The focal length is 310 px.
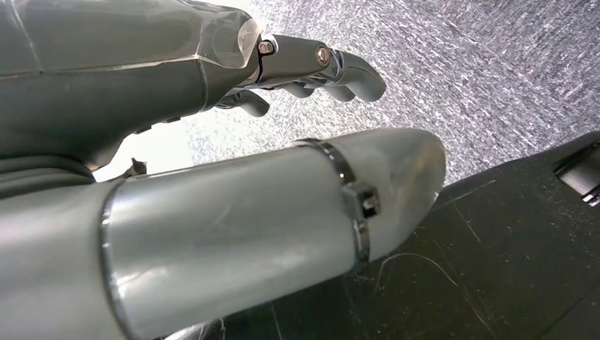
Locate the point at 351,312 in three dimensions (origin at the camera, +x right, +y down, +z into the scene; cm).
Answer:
(1.3, 3.7, 8.1)

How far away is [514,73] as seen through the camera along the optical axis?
2.196 ft

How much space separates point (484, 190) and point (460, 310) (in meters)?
0.051

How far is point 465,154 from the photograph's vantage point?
0.736m

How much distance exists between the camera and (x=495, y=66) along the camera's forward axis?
701 mm

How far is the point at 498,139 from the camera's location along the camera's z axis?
682 mm

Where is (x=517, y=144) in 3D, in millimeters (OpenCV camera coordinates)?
(465, -60, 650)

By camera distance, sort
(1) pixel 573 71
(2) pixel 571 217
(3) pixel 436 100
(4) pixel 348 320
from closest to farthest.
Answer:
(4) pixel 348 320
(2) pixel 571 217
(1) pixel 573 71
(3) pixel 436 100

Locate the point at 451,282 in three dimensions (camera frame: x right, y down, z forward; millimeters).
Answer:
(43, 32, 88)

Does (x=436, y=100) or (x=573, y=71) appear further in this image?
(x=436, y=100)

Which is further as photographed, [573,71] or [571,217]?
[573,71]

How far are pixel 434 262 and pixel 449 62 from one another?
0.841m

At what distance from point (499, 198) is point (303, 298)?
0.272 ft

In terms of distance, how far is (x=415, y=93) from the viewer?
2.813 feet

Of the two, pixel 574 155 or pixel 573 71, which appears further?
pixel 573 71

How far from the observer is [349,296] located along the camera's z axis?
0.084 m

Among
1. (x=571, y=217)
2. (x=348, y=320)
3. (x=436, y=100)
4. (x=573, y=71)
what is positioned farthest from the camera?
(x=436, y=100)

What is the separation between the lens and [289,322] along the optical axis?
8.0 cm

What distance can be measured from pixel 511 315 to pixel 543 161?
8.2 centimetres

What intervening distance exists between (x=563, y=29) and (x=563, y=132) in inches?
8.39

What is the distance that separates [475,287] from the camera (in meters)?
0.087

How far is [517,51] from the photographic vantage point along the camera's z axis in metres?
0.669
